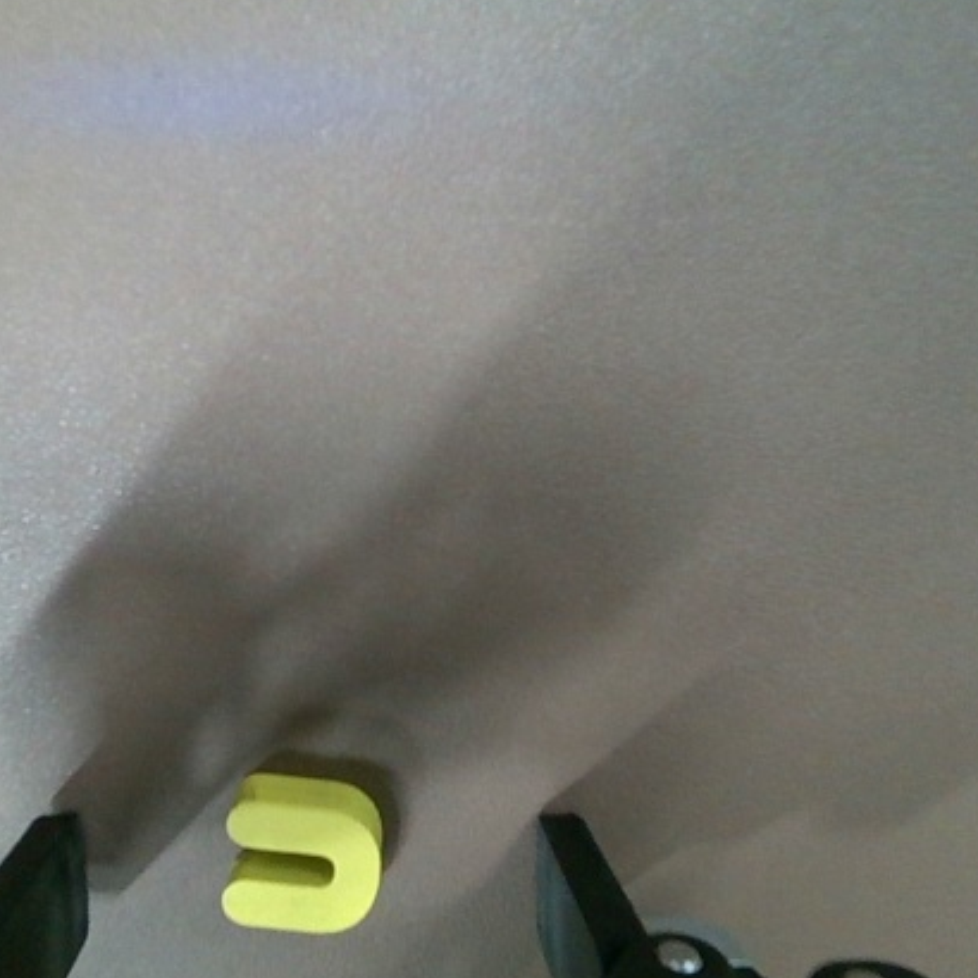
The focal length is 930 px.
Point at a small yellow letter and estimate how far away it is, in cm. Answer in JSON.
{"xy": [304, 831], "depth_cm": 14.0}
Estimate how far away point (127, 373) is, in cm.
12.8
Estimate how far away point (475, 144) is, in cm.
11.8
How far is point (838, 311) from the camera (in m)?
0.12
